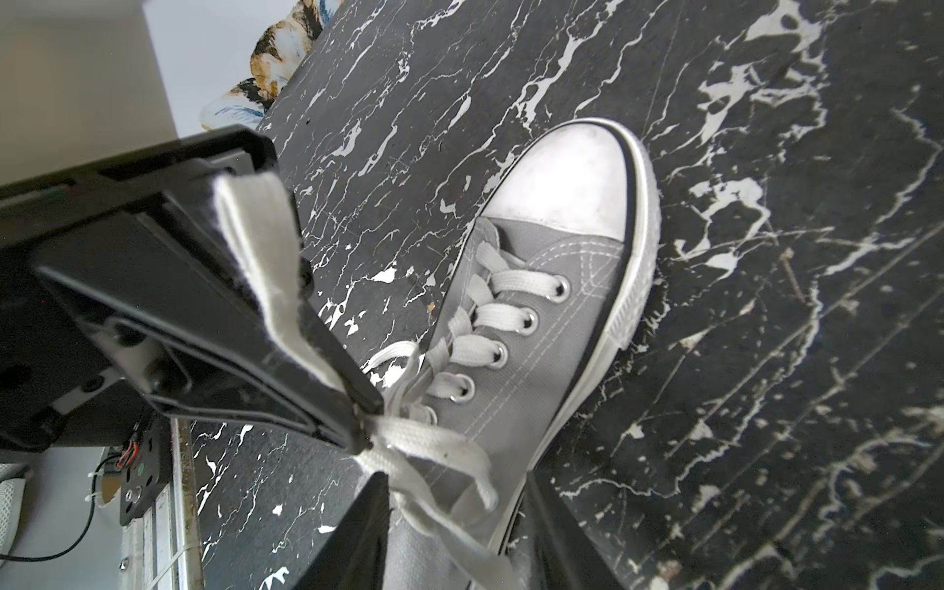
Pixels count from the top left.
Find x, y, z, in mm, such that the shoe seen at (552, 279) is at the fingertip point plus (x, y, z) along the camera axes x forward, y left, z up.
[28, -30, 58]

